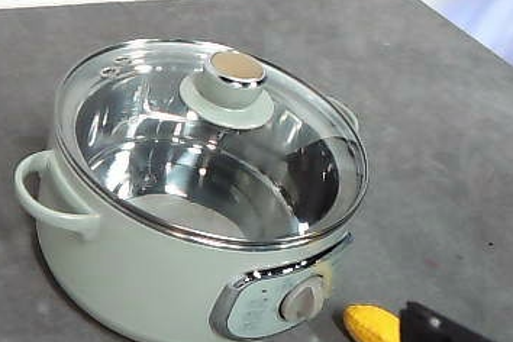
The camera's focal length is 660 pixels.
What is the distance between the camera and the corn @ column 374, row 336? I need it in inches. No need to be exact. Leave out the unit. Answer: 21
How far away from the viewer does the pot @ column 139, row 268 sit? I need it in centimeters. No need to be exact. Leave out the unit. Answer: 43
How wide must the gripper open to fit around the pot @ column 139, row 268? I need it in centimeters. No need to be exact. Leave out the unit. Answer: 21
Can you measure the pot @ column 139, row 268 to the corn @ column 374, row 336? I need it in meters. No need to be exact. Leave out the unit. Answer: 0.22
